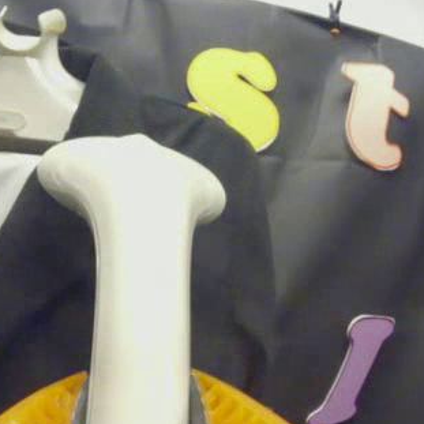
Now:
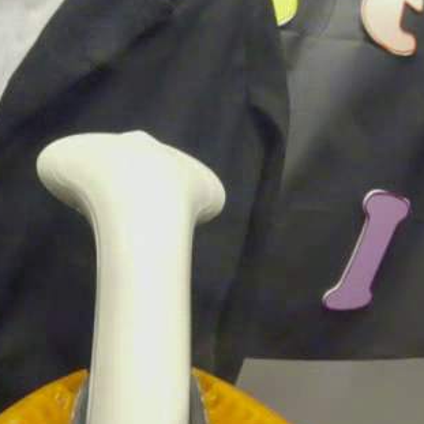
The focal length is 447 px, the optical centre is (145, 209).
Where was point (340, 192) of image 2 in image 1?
[324, 327]
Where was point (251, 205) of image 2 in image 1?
out of view
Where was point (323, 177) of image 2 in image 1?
[308, 312]
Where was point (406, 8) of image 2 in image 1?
[392, 115]
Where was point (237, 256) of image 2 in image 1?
out of view
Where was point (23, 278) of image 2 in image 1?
out of view
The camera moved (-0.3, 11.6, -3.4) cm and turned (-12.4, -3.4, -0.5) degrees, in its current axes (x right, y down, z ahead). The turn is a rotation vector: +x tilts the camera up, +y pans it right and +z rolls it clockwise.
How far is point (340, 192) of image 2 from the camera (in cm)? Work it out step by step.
Match in image 1: (324, 327)
Lens distortion: too large to triangulate
Depth by eye: about 81.4 cm
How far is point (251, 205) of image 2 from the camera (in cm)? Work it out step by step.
Match in image 1: out of view, so can't triangulate
Depth by eye: about 31.9 cm
